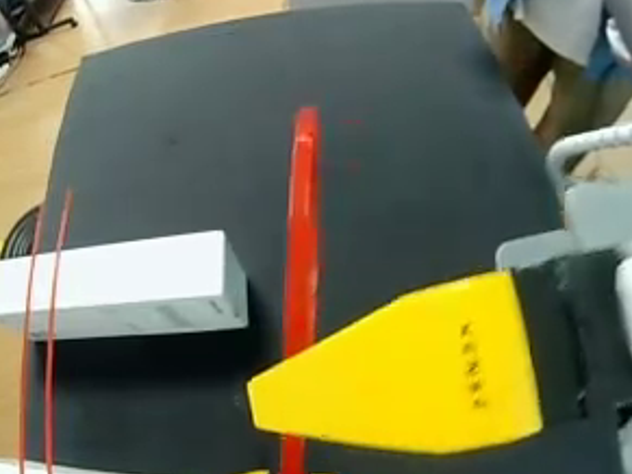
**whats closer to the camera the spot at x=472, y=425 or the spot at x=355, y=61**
It looks like the spot at x=472, y=425 is nearer.

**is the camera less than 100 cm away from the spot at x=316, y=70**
yes

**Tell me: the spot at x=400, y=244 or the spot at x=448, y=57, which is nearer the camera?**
Pretty sure it's the spot at x=400, y=244.

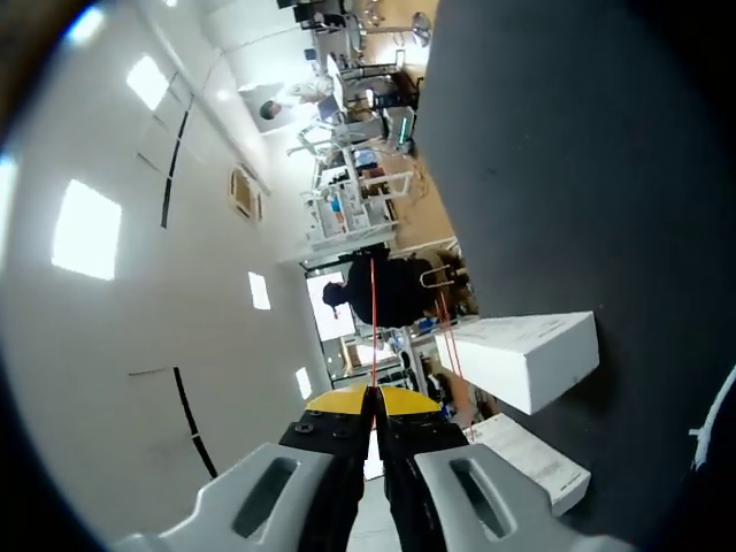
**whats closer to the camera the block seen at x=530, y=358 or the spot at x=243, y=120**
It looks like the block seen at x=530, y=358 is nearer.

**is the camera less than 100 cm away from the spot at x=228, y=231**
no

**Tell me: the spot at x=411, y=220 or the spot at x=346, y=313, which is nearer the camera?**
Pretty sure it's the spot at x=346, y=313.

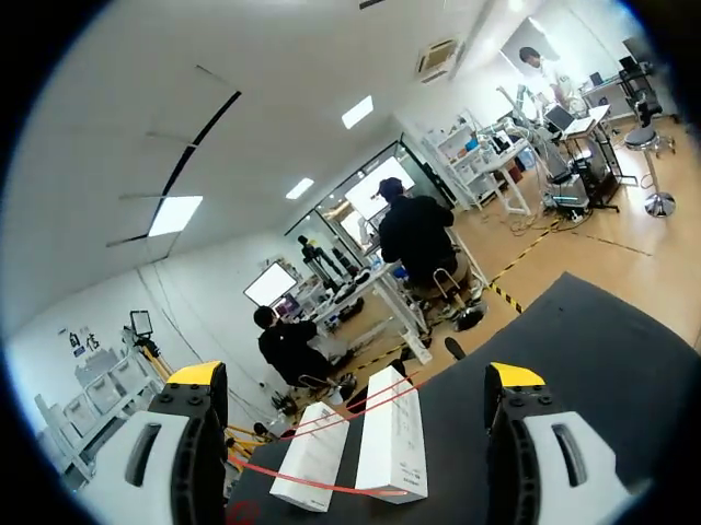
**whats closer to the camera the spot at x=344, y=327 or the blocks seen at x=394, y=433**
It looks like the blocks seen at x=394, y=433 is nearer.

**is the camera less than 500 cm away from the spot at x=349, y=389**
yes

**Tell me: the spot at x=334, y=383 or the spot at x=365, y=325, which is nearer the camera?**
Pretty sure it's the spot at x=334, y=383.

